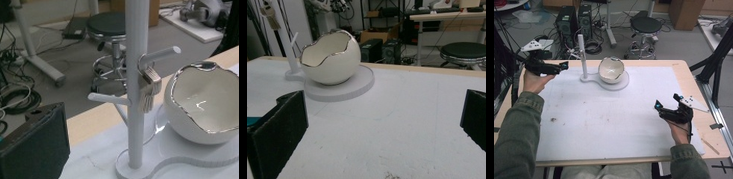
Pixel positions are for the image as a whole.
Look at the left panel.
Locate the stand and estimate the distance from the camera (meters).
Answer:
[135, 79], 0.228 meters

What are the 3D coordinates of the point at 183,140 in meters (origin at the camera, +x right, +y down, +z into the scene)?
(0.104, 0.084, 0.355)

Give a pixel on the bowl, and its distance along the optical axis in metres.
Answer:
(209, 110), 0.379 metres

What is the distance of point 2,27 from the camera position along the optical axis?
7.866ft

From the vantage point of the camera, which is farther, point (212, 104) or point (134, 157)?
point (212, 104)

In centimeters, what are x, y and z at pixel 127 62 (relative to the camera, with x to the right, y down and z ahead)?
(0.9, -2.6, 22.3)

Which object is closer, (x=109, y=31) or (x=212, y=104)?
(x=212, y=104)

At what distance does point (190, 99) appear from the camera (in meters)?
0.392

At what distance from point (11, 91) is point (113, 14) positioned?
80.7 cm

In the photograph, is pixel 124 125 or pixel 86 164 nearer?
pixel 86 164

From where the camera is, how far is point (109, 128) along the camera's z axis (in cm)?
40.4

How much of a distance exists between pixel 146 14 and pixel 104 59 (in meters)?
1.547

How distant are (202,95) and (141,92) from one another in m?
0.200

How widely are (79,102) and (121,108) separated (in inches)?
47.15

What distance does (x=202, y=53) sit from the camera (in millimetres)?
1909

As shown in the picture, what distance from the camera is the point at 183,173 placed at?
32.4 centimetres

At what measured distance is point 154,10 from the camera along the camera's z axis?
2355 millimetres

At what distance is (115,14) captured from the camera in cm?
139.3

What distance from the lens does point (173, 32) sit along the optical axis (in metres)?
2.246
